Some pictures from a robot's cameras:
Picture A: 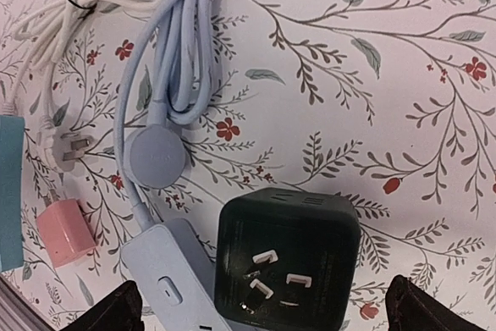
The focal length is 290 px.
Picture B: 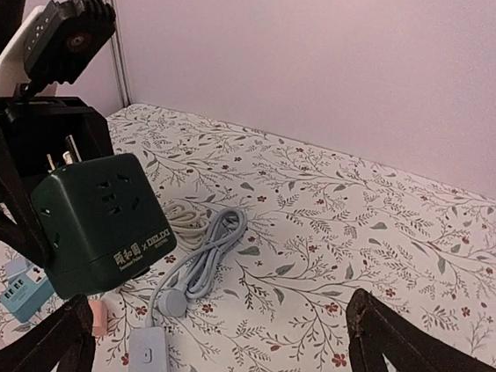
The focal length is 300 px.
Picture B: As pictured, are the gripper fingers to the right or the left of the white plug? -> Right.
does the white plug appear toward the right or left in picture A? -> Left.
